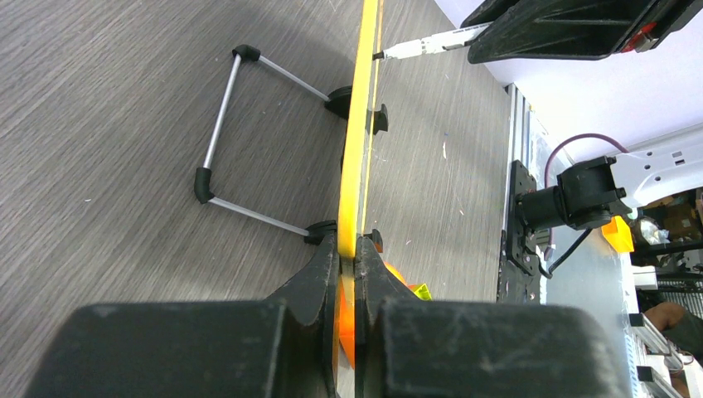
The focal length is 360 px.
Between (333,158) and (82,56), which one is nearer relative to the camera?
(82,56)

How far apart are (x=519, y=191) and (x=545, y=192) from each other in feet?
0.169

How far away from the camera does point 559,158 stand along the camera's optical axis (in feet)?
2.605

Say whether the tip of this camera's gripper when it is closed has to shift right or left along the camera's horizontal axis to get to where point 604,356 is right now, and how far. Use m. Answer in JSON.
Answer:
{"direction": "right", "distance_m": 0.026}

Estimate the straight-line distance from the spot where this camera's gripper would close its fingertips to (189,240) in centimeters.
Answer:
14.9

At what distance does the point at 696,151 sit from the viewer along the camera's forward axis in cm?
41.2

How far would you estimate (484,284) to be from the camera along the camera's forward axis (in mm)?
469

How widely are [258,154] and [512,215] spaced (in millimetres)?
424

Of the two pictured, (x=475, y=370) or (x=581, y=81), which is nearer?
(x=475, y=370)

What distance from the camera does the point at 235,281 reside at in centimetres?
26.2

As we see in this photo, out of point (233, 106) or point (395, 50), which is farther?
point (233, 106)

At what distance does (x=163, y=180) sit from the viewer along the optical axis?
0.817 ft

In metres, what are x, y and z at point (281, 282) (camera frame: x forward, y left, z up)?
(0.286, 0.055, -0.065)

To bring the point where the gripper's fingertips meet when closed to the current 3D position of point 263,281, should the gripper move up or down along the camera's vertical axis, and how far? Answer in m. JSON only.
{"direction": "down", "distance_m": 0.044}

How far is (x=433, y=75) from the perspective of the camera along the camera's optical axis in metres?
0.539

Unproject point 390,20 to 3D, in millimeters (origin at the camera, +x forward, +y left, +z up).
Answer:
(499, -55, 253)

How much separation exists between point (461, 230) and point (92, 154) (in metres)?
0.399

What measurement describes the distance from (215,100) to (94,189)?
4.49 inches

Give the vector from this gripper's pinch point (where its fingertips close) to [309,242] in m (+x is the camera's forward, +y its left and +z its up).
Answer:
(0.161, 0.033, -0.018)

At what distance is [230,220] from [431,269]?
0.778 ft

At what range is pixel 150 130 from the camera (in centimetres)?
25.2

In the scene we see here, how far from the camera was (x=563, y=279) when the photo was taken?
0.630 meters

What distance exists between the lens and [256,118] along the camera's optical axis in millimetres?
313

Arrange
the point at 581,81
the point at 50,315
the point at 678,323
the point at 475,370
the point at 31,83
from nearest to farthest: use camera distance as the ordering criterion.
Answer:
the point at 475,370
the point at 50,315
the point at 31,83
the point at 581,81
the point at 678,323

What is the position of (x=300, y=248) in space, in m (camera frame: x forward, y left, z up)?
(0.305, 0.043, -0.040)

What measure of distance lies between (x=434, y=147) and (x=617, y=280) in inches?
26.09

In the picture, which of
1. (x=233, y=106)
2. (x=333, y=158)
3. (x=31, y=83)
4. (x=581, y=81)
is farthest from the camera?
(x=581, y=81)
